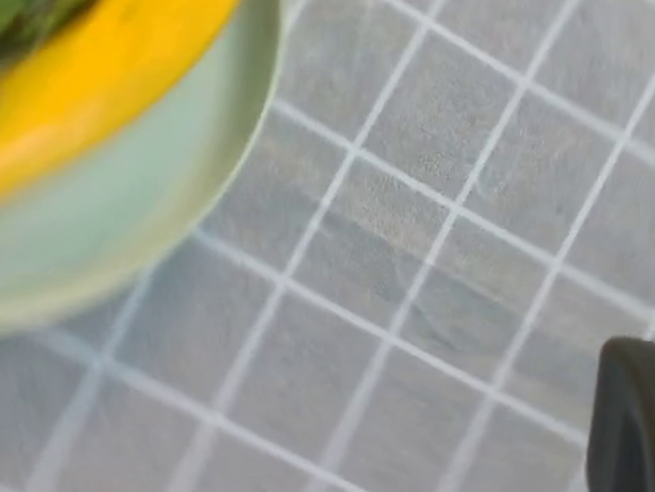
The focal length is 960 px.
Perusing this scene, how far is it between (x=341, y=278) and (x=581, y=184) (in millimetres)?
86

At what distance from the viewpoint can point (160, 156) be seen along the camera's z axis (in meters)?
0.30

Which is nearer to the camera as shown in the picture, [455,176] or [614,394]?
[614,394]

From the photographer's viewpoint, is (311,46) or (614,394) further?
(311,46)

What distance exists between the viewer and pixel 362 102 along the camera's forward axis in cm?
31.3

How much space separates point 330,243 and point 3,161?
0.10 meters

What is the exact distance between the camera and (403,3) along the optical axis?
0.31 meters

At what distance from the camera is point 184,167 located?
303mm

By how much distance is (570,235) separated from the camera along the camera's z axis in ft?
1.05

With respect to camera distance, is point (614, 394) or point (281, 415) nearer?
point (614, 394)

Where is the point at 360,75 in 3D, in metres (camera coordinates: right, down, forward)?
(0.011, -0.056, 0.313)

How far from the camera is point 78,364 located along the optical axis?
304 millimetres

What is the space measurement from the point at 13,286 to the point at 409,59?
0.477 feet

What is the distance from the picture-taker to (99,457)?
0.30m

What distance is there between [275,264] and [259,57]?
6.6 cm

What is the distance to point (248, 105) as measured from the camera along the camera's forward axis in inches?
11.71

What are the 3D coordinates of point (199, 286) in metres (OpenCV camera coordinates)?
(-0.041, 0.013, 0.309)

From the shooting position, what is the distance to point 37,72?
0.854ft

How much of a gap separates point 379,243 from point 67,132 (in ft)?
0.35

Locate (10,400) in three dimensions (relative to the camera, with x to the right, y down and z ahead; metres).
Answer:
(-0.099, 0.048, 0.302)

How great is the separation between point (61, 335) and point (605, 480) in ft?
0.76
